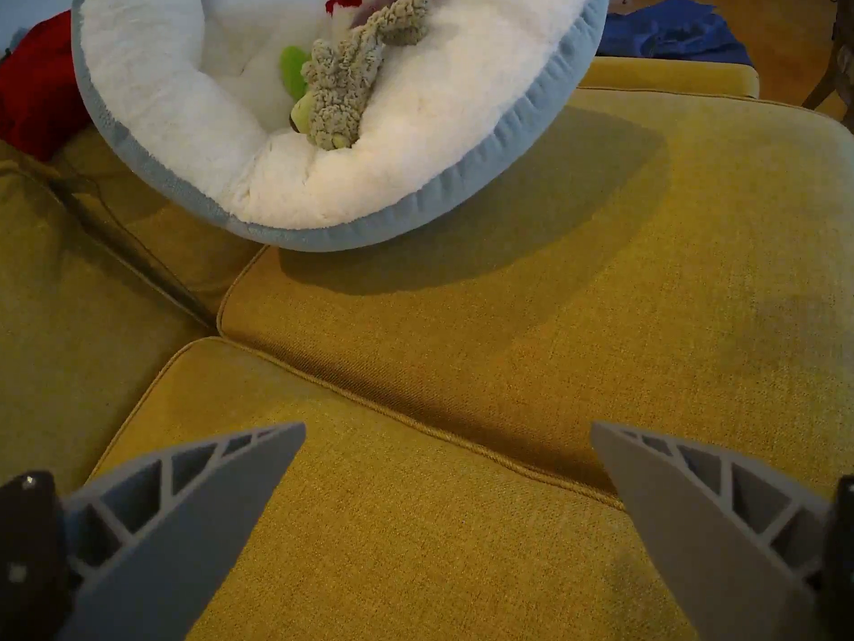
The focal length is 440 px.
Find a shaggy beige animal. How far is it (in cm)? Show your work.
Position in the image: (356, 72)
Edges: (307, 135), (393, 2)
Apparent size = sqrt((393 - 307)^2 + (135 - 2)^2) = 158 px
Real size ≈ 12.3 cm
Distance from the camera = focal length * real size / apparent size = 440 * 12.3 / 158 = 34.3 cm
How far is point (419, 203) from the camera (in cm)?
34.5
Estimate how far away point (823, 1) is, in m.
2.555
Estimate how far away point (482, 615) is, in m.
0.240
